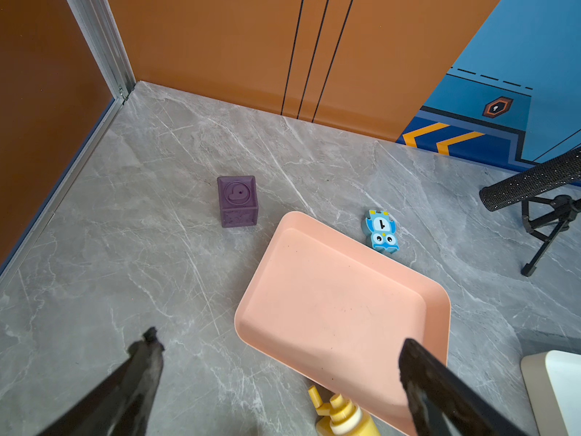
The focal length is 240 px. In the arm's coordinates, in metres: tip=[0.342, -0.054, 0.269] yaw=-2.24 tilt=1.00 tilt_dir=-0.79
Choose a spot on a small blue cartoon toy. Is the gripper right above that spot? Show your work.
Small blue cartoon toy: at (379, 227)
Where the gripper would land: (247, 361)
Gap right in the picture ~ 0.204 m
Gap up in the picture ~ 0.182 m
Picture right, in the arm's axes = (cos(yaw), sin(yaw)) = (cos(-2.24), sin(-2.24)) = (-0.620, -0.784)
Picture up, in the arm's axes = (-sin(yaw), cos(yaw)) = (0.784, -0.620)
Move = gap right * picture right + gap up * picture up = 0.204 * (-0.620, -0.784) + 0.182 * (0.784, -0.620) = (0.016, -0.273) m
Goal = tip + move = (0.342, -0.054) + (0.016, -0.273) = (0.358, -0.327) m
Length of the move = sqrt(0.016**2 + (-0.273)**2) = 0.273 m
Lined up (within 0.02 m)? 0.273 >= 0.02, so no
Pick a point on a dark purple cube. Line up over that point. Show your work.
Dark purple cube: at (236, 188)
Where the gripper would land: (247, 361)
Gap right in the picture ~ -0.034 m
Gap up in the picture ~ 0.206 m
Picture right, in the arm's axes = (cos(yaw), sin(yaw)) = (cos(-2.24), sin(-2.24)) = (-0.620, -0.784)
Picture up, in the arm's axes = (-sin(yaw), cos(yaw)) = (0.784, -0.620)
Move = gap right * picture right + gap up * picture up = -0.034 * (-0.620, -0.784) + 0.206 * (0.784, -0.620) = (0.183, -0.101) m
Goal = tip + move = (0.342, -0.054) + (0.183, -0.101) = (0.525, -0.155) m
Length of the move = sqrt(0.183**2 + (-0.101)**2) = 0.209 m
Already lined up (within 0.02 m)? 0.209 >= 0.02, so no
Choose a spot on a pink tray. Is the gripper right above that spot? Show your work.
Pink tray: at (333, 306)
Where the gripper would land: (247, 361)
Gap right in the picture ~ 0.119 m
Gap up in the picture ~ 0.065 m
Picture right, in the arm's axes = (cos(yaw), sin(yaw)) = (cos(-2.24), sin(-2.24)) = (-0.620, -0.784)
Picture up, in the arm's axes = (-sin(yaw), cos(yaw)) = (0.784, -0.620)
Move = gap right * picture right + gap up * picture up = 0.119 * (-0.620, -0.784) + 0.065 * (0.784, -0.620) = (-0.023, -0.134) m
Goal = tip + move = (0.342, -0.054) + (-0.023, -0.134) = (0.319, -0.188) m
Length of the move = sqrt((-0.023)**2 + (-0.134)**2) = 0.136 m
Lined up (within 0.02 m)? 0.136 >= 0.02, so no
